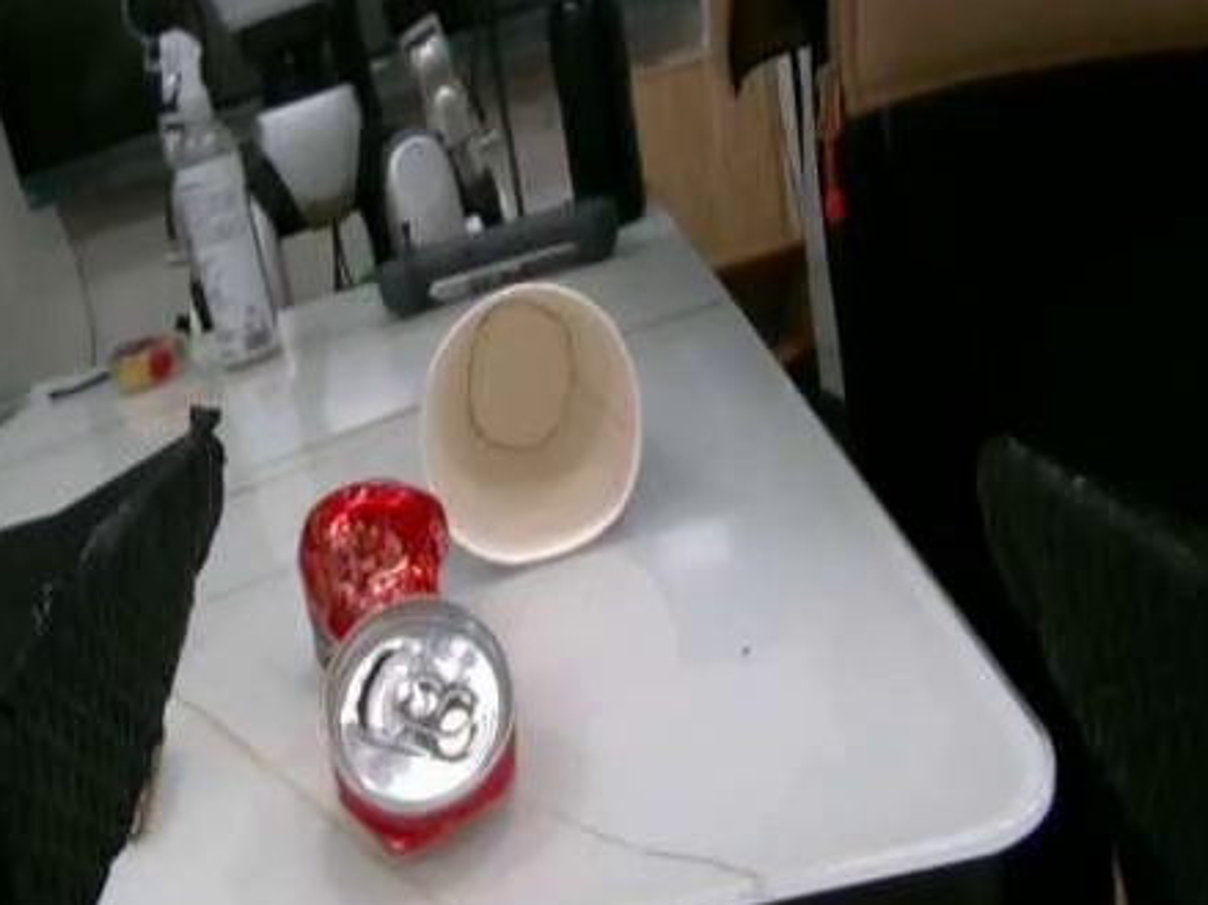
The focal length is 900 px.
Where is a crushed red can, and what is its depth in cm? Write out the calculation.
Position in the image: (419, 691)
Opposite edges: (328, 740), (512, 706)
Span in pixels = √((512 − 328)² + (740 − 706)²) = 187 px
Actual span ≈ 4.8 cm
Distance from the camera = focal length × actual span ÷ span in pixels = 900 × 4.8 ÷ 187 = 23.1 cm
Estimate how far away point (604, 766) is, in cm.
23.9
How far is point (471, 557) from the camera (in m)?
0.35
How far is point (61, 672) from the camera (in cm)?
8.2
